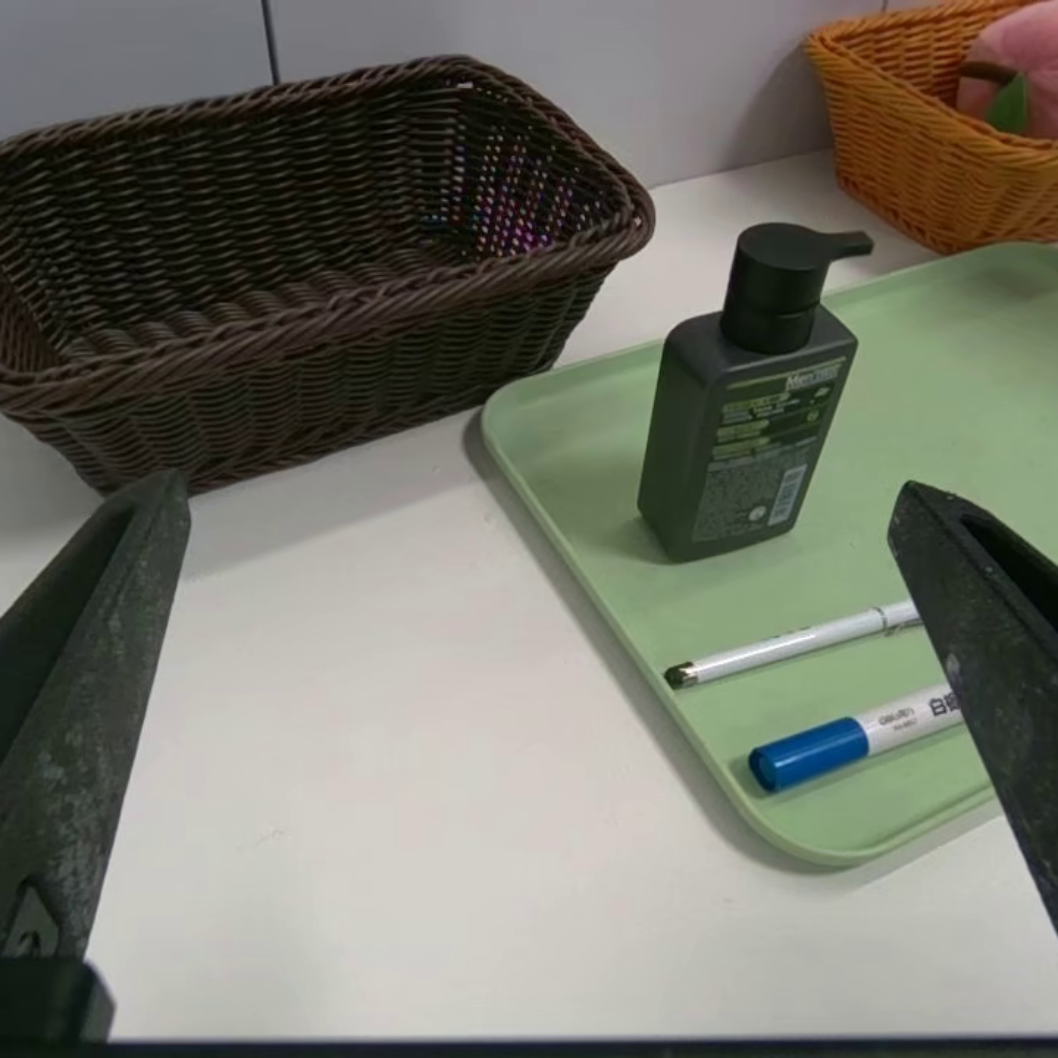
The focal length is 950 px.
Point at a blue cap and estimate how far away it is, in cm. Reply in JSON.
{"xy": [816, 751], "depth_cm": 32.0}
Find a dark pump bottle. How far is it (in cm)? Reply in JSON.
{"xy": [757, 357], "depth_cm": 32.8}
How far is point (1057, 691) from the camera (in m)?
0.09
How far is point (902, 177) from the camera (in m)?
0.56
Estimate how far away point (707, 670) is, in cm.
35.2
